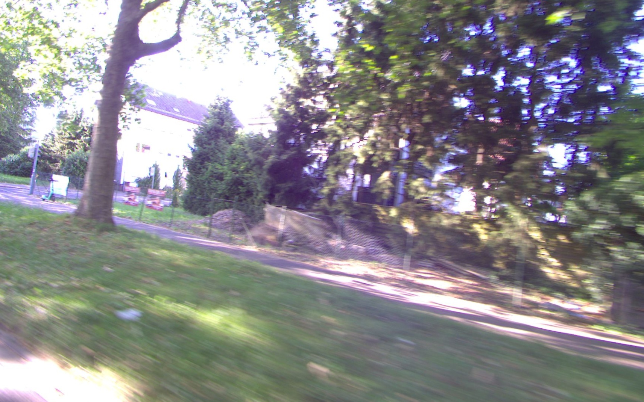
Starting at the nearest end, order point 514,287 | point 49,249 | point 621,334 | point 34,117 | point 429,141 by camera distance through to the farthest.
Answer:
point 49,249, point 621,334, point 514,287, point 429,141, point 34,117

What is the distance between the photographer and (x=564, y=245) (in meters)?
11.3

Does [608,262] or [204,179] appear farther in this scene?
[204,179]

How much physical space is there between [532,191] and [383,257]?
203 inches

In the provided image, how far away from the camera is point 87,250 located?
21.6 ft

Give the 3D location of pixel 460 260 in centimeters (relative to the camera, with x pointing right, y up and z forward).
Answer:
(460, -192, 1238)

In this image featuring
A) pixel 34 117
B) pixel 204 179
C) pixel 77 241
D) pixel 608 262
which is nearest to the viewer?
pixel 77 241

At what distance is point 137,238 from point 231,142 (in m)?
17.9

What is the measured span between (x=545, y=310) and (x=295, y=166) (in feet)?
43.7

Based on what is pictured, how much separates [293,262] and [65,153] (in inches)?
1437

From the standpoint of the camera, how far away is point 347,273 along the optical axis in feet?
34.4

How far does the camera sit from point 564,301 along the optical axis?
10.2 metres

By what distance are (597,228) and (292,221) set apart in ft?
31.4

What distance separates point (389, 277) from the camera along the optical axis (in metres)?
10.6

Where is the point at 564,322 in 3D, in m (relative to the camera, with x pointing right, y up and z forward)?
(5.30, -2.57, 8.24)

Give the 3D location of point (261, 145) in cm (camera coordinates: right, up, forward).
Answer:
(-366, 323, 2229)

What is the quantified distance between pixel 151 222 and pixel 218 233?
3.50 meters

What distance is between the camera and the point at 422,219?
14424 mm

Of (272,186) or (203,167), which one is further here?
(203,167)

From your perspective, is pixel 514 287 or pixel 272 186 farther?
pixel 272 186

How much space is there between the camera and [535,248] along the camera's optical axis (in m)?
11.8

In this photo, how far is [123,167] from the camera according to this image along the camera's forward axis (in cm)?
4449

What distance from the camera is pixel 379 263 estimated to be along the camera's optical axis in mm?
12539
